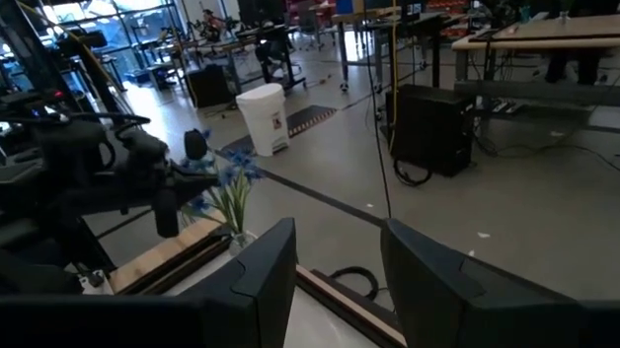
### Which is closer to the camera if you compare the point at (226, 127) and the point at (193, 75)?
point at (226, 127)

### Say the depth of the point at (178, 36). In metres, please.
4.92

### In three-dimensional space, how far apart are the point at (226, 127) and the point at (178, 36)? In metres, please.
2.01

